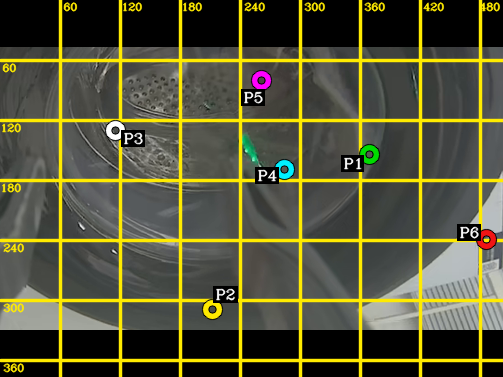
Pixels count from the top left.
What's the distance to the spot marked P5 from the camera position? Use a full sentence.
From the lens, the spot marked P5 is about 437 millimeters away.
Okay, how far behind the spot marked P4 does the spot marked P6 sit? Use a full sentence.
How much farther the spot marked P6 is than the spot marked P4 from the camera: 89 millimeters.
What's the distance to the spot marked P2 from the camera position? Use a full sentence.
The photo places the spot marked P2 at a depth of 515 millimeters.
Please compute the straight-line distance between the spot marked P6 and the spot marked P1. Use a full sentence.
The 3D distance between the spot marked P6 and the spot marked P1 comes to 233 millimeters.
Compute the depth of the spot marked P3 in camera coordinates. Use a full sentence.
From where the picture was taken, the spot marked P3 is about 449 millimeters away.
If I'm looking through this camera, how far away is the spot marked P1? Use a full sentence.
The z-distance from the camera to the spot marked P1 is 442 millimeters.
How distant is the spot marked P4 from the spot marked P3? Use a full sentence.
The vector from the spot marked P3 to the spot marked P4 has a length of 185 millimeters.
